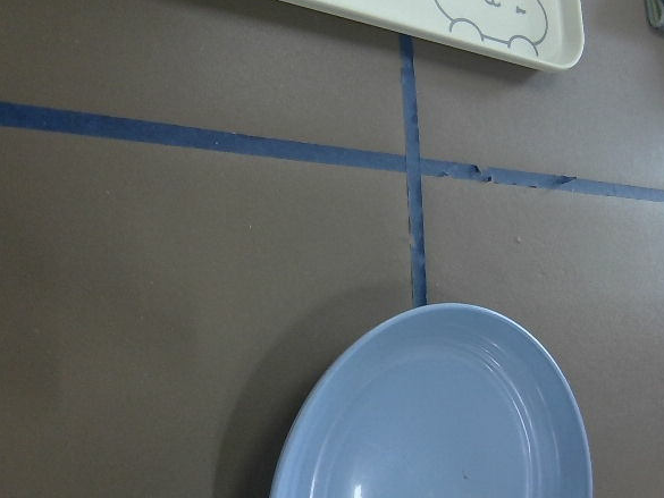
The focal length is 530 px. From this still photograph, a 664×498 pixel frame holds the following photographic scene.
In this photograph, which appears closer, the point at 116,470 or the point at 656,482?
the point at 116,470

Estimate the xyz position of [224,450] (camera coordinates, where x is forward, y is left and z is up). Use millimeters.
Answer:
(235, 48, -89)

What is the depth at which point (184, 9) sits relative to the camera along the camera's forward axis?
0.818ft

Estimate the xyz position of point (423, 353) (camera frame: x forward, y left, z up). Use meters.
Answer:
(0.282, -0.049, -0.056)

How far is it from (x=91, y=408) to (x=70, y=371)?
1.7 centimetres

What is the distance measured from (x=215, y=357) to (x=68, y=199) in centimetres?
9.1

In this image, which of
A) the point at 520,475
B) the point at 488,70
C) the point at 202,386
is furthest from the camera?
the point at 488,70

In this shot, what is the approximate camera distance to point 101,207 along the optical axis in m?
0.22

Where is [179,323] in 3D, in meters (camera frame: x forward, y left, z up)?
(0.233, 0.066, -0.033)

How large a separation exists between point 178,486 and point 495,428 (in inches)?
6.95

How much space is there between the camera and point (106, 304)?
8.67 inches

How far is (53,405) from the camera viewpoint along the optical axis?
0.21 m

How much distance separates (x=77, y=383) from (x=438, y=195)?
20.8cm

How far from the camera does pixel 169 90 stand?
0.794 ft

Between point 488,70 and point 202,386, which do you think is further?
point 488,70

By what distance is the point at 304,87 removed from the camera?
275 millimetres

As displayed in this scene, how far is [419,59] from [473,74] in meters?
0.04

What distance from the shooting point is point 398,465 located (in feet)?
0.89

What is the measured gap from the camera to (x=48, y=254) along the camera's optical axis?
21.2 centimetres

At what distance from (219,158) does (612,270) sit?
0.29 meters

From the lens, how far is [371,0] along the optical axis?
29.6 centimetres

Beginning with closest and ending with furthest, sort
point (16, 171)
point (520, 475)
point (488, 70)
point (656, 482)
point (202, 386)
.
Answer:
point (16, 171) → point (202, 386) → point (520, 475) → point (488, 70) → point (656, 482)

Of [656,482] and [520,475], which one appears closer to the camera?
[520,475]
